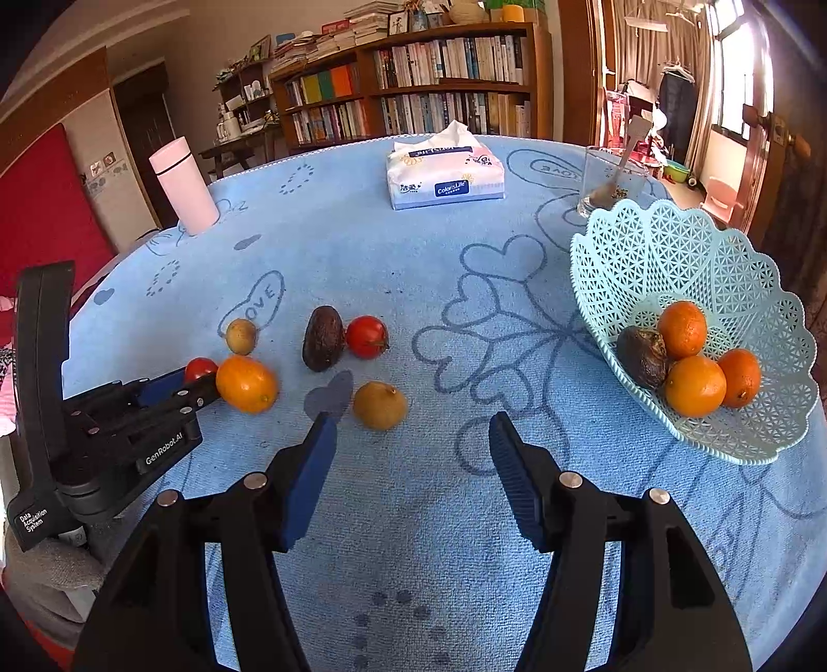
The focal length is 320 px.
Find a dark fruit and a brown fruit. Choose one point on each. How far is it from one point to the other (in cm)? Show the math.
Dark fruit: pixel (642, 356), depth ≈ 14.5 cm
Brown fruit: pixel (380, 405), depth ≈ 15.8 cm
Offset in the image plane ≈ 14.9 cm
Depth offset = 15.8 - 14.5 = 1.3 cm
Distance = sqrt(offset in the image plane^2 + depth offset^2) = sqrt(14.9^2 + 1.3^2) = 15.0 cm
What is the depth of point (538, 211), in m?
0.294
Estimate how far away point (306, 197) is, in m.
0.387
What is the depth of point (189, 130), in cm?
253.0
